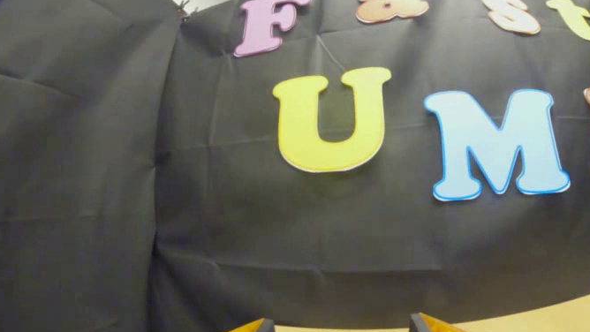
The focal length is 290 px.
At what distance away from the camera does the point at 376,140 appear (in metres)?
0.76

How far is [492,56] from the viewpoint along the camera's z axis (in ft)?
2.17

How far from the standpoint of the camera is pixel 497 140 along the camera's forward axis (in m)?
0.60

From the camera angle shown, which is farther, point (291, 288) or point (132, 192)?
point (132, 192)

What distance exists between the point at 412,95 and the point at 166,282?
3.704 ft

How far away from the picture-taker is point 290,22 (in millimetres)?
1041

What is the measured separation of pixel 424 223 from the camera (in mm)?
644

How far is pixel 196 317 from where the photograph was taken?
2.823 ft

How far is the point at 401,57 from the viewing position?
2.639 ft

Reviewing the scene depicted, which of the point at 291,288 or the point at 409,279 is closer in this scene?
the point at 409,279

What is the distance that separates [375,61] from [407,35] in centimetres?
17.0

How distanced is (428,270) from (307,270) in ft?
1.09

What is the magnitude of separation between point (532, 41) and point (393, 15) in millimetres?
516

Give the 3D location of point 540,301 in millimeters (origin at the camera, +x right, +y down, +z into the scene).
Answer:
(681, 428, 476)

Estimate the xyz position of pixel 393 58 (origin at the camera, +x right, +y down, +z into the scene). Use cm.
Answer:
(30.2, -40.3, 81.5)

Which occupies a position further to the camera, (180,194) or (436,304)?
(180,194)

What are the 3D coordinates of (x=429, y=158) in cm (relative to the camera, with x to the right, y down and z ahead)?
(35.0, -2.8, 67.9)

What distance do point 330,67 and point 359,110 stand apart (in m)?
0.23

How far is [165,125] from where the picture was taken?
1084 mm

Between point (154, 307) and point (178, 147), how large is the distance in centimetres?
71.3

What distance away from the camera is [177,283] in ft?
2.97
